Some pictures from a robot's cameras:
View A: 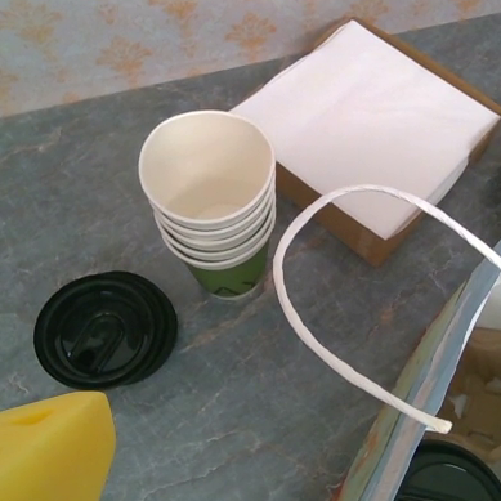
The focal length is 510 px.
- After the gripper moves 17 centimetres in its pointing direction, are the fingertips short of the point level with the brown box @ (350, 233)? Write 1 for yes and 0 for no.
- 1
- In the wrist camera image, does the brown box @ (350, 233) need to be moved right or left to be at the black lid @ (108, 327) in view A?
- left
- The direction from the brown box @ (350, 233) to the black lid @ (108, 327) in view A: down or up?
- down
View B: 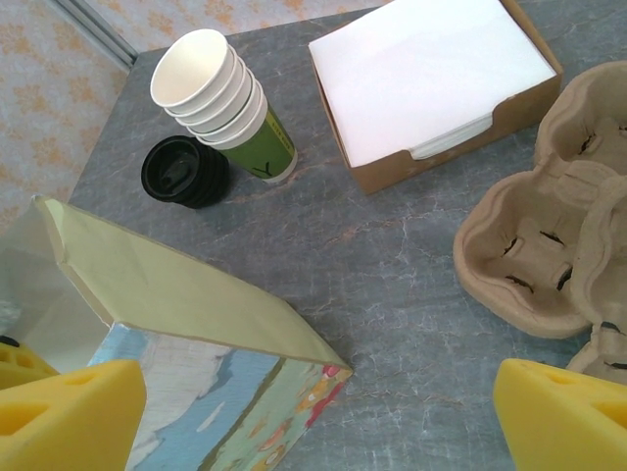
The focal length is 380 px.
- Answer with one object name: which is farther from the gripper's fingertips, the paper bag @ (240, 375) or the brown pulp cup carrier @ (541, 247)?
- the brown pulp cup carrier
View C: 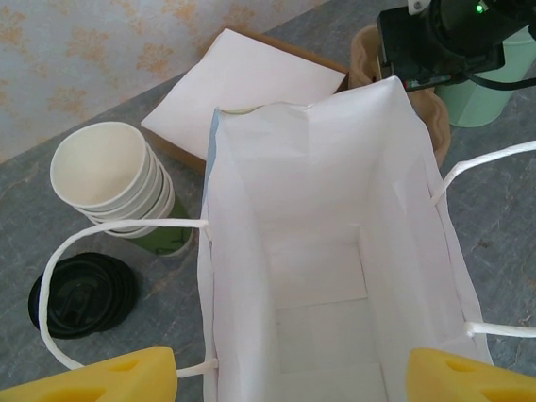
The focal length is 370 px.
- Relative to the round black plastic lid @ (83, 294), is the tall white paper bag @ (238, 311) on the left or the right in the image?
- right
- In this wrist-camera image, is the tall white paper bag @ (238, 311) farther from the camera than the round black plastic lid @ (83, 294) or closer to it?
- closer
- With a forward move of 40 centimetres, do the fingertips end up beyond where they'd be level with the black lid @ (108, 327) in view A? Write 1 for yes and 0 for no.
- 1
